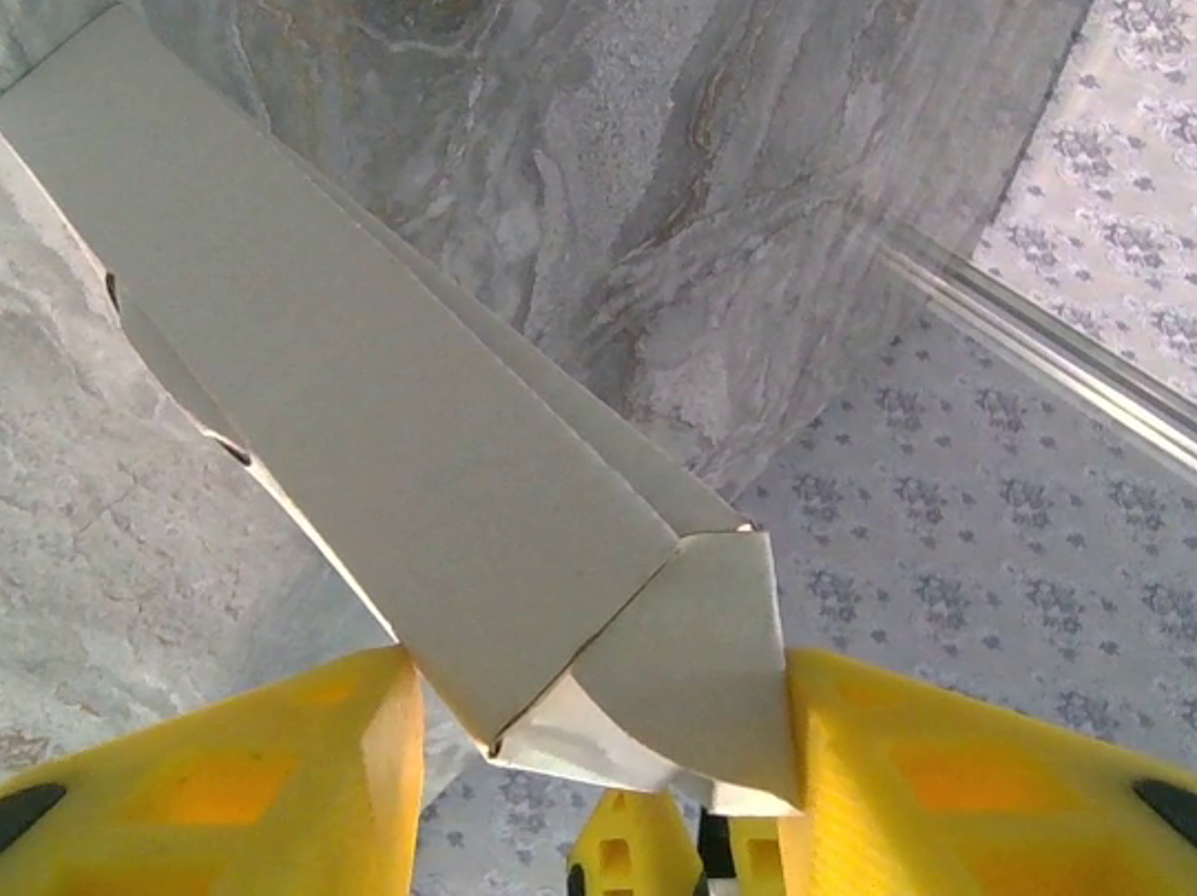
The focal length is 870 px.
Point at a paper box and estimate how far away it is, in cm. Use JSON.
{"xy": [578, 596], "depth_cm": 8.9}
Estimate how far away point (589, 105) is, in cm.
24.5
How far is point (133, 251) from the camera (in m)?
0.119
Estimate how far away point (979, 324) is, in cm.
80.9
